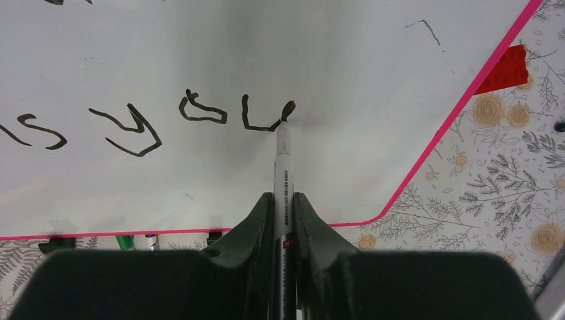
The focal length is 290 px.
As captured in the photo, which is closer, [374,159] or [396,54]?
[396,54]

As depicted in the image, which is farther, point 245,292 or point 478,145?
point 478,145

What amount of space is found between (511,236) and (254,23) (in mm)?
399

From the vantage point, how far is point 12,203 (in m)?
0.221

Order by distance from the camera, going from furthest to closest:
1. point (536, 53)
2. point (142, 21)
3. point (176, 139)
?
point (536, 53) → point (176, 139) → point (142, 21)

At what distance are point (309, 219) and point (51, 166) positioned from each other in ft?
0.619

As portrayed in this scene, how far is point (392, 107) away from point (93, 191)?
0.222m

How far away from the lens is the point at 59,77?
0.141 m

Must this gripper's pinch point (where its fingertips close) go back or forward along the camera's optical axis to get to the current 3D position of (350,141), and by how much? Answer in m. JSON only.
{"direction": "forward", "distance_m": 0.046}

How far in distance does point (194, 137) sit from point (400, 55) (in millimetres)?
127

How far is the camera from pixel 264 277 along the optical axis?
0.270ft

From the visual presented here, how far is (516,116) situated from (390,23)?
12.00 inches

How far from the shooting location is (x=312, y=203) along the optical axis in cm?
25.8

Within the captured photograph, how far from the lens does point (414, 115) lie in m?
0.180

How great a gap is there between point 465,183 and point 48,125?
0.394m

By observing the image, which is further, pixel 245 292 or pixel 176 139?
pixel 176 139

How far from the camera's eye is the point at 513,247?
0.353m

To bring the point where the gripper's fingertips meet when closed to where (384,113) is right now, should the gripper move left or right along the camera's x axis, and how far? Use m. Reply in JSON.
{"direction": "right", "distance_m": 0.062}

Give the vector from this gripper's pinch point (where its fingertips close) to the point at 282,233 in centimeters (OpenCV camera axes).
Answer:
(0.0, 0.9, -3.5)

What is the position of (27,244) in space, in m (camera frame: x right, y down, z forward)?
(-0.265, 0.083, 0.293)

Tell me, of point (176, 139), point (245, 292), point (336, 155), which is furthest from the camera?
point (336, 155)

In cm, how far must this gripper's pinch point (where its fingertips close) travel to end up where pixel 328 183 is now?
9.3

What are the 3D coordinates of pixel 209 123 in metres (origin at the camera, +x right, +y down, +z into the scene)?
(-0.045, -0.024, 0.173)

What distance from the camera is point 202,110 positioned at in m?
0.165

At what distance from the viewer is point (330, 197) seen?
253 millimetres

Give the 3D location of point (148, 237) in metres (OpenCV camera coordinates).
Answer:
(-0.141, 0.076, 0.295)

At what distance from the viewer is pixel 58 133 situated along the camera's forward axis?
0.170 meters
